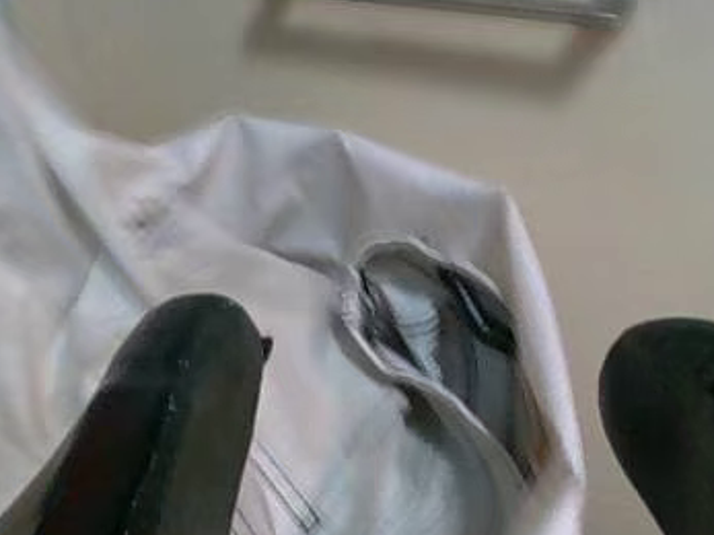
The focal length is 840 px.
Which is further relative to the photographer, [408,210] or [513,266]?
[408,210]

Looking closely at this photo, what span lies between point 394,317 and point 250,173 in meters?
0.11

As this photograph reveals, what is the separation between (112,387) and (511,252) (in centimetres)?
26.7

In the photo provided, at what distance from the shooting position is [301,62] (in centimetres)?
46.9

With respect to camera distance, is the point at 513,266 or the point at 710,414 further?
the point at 513,266

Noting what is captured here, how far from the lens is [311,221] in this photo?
1.406 ft

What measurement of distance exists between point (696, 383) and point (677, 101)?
31.8 cm

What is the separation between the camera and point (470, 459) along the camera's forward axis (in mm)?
325

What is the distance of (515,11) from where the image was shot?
1.234 feet

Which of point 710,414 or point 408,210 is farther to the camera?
point 408,210

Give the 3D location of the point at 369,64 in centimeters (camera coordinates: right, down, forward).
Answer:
(0.6, -10.7, 44.4)

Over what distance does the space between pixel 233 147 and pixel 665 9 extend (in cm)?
21.2

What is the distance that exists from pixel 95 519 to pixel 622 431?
64 mm

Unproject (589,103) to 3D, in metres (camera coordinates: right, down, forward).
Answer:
(0.108, -0.076, 0.389)

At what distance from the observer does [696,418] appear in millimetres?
81

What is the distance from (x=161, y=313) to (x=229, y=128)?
34.7 centimetres

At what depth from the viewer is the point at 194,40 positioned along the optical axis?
1.676 ft

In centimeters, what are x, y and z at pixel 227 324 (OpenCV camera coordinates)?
(-1.5, 0.6, 9.4)

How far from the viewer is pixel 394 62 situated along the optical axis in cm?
43.5

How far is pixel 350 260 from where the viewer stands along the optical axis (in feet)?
1.39

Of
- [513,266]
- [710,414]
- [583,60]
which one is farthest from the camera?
[583,60]

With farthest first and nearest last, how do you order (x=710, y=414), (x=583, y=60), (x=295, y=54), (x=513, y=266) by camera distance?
(x=295, y=54)
(x=583, y=60)
(x=513, y=266)
(x=710, y=414)

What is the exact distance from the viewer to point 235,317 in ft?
0.32
